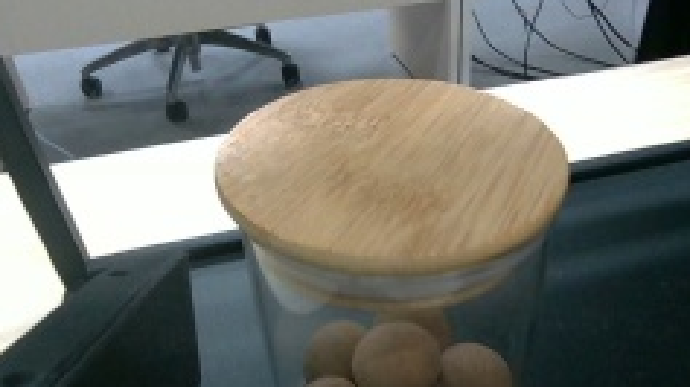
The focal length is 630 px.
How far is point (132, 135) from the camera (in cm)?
173.8
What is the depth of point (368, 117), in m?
0.135
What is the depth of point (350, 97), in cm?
14.4
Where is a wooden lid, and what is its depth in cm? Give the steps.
Position in the image: (388, 176)
Opposite edges: (216, 177), (566, 177)
Span in pixels = 566 − 216 = 350 px
Actual span ≈ 6.4 cm
Depth = focal length × actual span ÷ span in pixels = 630 × 6.4 ÷ 350 = 11.5 cm
